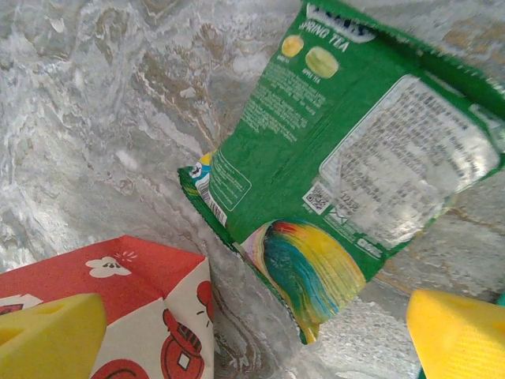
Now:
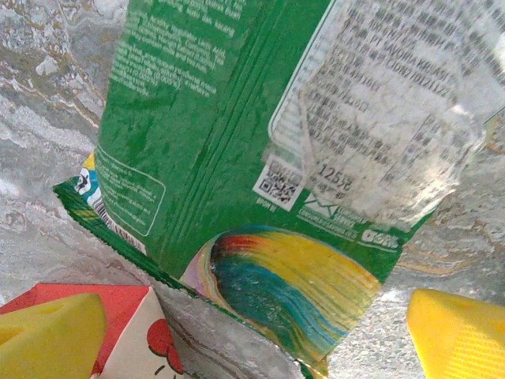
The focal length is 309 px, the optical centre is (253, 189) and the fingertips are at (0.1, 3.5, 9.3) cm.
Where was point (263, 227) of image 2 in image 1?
[302, 221]
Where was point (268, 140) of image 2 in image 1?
[318, 173]
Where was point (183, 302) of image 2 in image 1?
[227, 273]
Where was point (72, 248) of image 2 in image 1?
[159, 215]
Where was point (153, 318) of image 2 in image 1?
[203, 278]
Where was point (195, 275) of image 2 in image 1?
[251, 244]
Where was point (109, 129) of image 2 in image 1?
[230, 145]
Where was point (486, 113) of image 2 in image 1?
[448, 190]
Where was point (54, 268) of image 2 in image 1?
[140, 226]
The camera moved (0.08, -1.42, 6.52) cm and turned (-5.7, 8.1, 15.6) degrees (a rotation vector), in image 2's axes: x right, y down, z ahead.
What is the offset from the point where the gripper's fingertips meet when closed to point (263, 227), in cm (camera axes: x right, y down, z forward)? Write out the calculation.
Match in image 1: (302, 221)
Lens distortion: small
With the camera's turn undone = (302, 221) rotated by (5.7, -8.1, -15.6) degrees = (261, 182)
Disparity in y = 182 - 227 = -45 px
Pixels from centre = 182 - 189 = -7 px
Depth = (focal length · move down - pixels from centre · move ahead) / disparity = (309 · (-1.42) - (-7) · 6.52) / (-45) = (-438.78 - (-45.64)) / (-45) = -393.14 / (-45) = 8.7 cm
Right of the camera = (x - centre x) · depth / focal length = (263 - 253) · 8.7 / 309 = 0.3 cm
Down from the camera = (y - centre y) · depth / focal length = (227 - 189) · 8.7 / 309 = 1.1 cm
Offset = (right, down, depth) - fingertips = (0.3, 1.1, 8.7) - (0.1, 3.5, 9.3) = (0.2, -2.4, -0.6) cm
Between the fingers? no
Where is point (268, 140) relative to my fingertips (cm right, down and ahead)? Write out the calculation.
Match in image 1: (318, 173)
Lens distortion: small
With the camera's turn undone = (318, 173) rotated by (5.7, -8.1, -15.6) degrees = (264, 132)
Disparity in y = 132 - 140 = -8 px, too small to triangulate
Estimated depth ≈ 8.1 cm
Right of the camera = (x - centre x) · depth / focal length = (268 - 253) · 8.1 / 309 = 0.4 cm
Down from the camera = (y - centre y) · depth / focal length = (140 - 189) · 8.1 / 309 = -1.3 cm
Offset = (right, down, depth) - fingertips = (0.4, -1.3, 8.1) - (0.1, 3.5, 9.3) = (0.3, -4.8, -1.2) cm
Between the fingers? no
